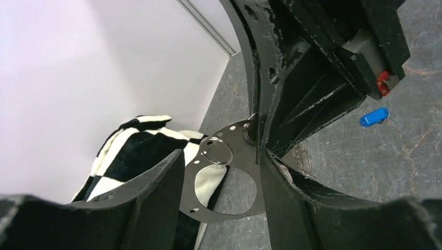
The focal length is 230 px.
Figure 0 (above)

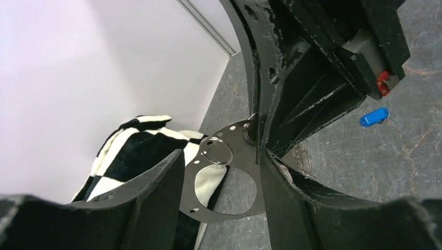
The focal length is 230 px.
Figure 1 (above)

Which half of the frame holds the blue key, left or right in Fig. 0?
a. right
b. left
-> a. right
